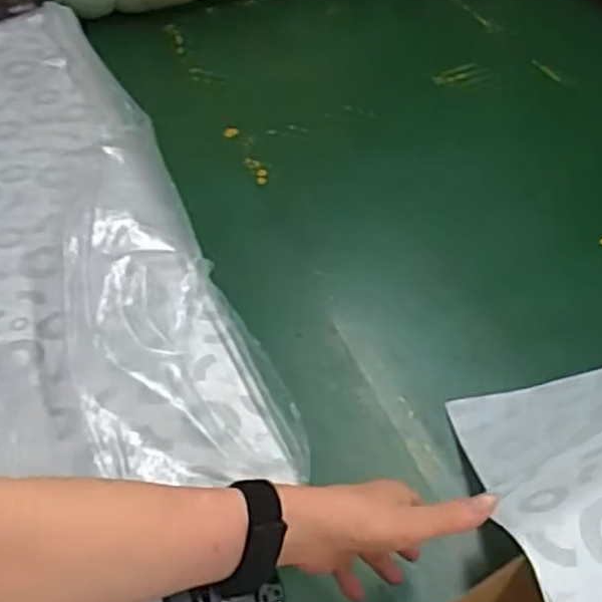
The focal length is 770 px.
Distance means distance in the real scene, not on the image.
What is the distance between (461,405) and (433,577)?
0.165 metres

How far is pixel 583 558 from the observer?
46.7cm

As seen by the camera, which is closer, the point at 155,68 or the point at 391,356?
the point at 391,356

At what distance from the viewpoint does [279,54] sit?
120.4 cm

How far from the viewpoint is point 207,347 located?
706mm

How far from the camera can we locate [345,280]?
2.693 feet

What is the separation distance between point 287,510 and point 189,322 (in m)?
0.314

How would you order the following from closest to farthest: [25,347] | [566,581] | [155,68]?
[566,581] < [25,347] < [155,68]

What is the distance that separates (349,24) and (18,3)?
1.674ft

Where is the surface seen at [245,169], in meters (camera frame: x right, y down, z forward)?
(-0.067, -0.162, 0.963)

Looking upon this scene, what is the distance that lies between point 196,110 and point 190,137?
0.058 metres

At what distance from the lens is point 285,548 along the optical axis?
17.25 inches

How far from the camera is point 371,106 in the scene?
43.49 inches

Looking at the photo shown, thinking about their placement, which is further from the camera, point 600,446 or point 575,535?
point 600,446

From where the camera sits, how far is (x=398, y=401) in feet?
2.310

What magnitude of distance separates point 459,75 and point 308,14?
0.301 meters

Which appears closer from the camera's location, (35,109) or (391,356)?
(391,356)

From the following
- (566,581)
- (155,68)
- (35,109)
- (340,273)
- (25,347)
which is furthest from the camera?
(155,68)

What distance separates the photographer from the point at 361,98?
44.62 inches

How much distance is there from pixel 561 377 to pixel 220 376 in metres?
0.313

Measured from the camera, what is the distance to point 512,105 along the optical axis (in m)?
1.040

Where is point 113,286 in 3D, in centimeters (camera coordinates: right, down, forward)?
(-16.0, -1.2, 68.1)

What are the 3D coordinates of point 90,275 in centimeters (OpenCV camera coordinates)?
(-18.0, -2.2, 68.7)
